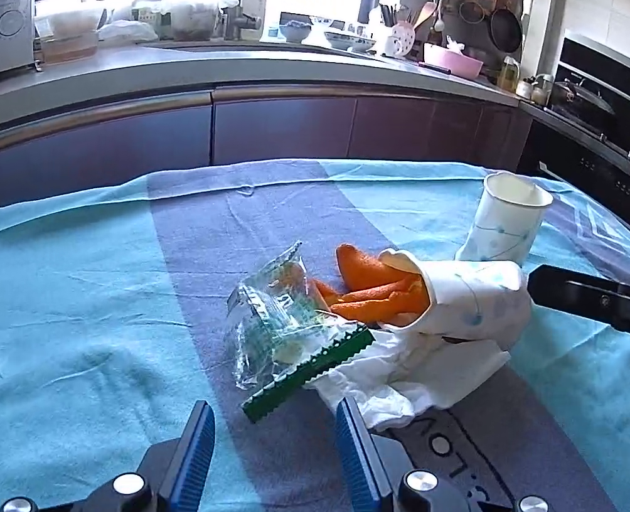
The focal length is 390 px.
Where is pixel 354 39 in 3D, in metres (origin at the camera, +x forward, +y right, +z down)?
(1.216, 0.157, -0.770)

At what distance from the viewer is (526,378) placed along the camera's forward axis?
8.05 inches

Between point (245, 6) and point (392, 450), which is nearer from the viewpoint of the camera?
point (392, 450)

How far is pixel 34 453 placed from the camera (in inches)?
4.46

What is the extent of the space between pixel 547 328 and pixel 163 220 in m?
0.299

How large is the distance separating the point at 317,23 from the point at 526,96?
3.424 feet

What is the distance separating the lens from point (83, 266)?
0.216m

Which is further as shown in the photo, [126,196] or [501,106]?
[501,106]

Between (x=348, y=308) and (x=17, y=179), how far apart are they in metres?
0.478

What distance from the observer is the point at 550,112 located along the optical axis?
4.441 ft

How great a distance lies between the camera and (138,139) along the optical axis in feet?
1.680

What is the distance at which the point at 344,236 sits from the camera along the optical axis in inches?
11.62

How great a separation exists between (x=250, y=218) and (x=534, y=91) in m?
1.896

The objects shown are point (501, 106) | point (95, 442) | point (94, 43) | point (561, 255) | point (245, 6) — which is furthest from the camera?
point (501, 106)

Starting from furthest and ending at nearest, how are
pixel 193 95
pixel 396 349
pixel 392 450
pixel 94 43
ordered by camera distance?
pixel 94 43
pixel 193 95
pixel 396 349
pixel 392 450

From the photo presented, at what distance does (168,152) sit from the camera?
1.831 ft

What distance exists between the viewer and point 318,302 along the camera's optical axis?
0.177m

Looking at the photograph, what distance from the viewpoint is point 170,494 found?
2.61 inches

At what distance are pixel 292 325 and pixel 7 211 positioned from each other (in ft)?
0.889

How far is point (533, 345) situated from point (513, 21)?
7.096 ft

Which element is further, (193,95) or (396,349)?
(193,95)

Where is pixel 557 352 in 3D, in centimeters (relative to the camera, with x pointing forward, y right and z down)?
(22.9, 17.4, 6.1)

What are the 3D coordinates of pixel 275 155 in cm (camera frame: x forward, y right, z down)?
(71.1, -7.0, -19.1)
